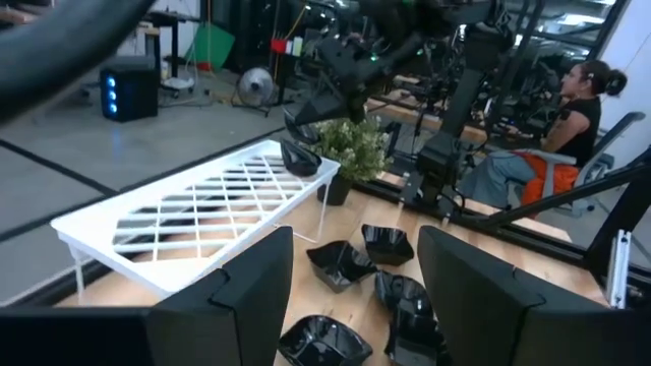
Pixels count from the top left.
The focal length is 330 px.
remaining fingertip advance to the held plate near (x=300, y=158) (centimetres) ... 35.3
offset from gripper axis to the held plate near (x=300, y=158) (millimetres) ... 50 to the left, then 65 down
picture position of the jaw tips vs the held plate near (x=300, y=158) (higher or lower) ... lower
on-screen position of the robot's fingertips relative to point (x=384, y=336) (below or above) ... above
